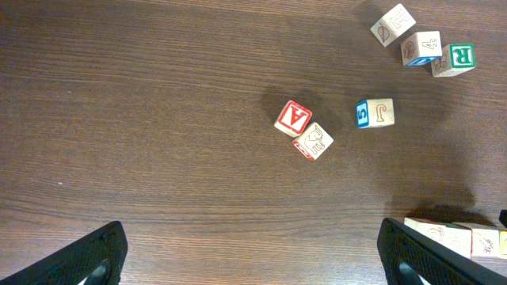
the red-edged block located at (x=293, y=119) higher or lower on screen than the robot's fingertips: higher
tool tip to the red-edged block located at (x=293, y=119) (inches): 8.0
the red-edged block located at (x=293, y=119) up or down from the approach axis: down
